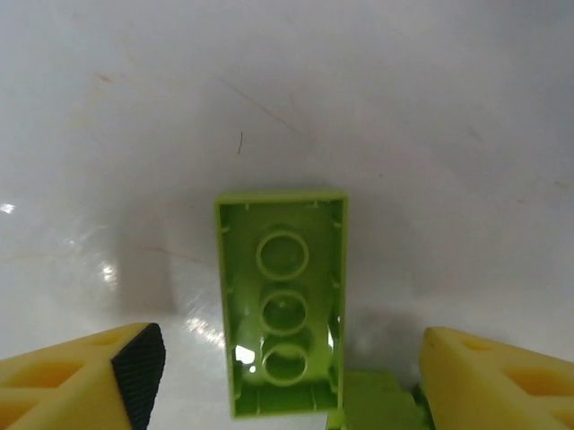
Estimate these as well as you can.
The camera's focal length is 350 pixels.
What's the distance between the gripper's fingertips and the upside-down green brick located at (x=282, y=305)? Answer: ~1.0 cm
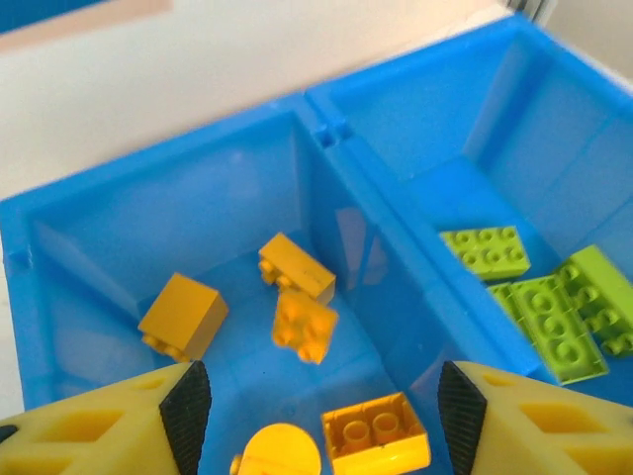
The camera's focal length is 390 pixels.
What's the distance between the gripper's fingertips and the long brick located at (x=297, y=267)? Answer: ~14.6 cm
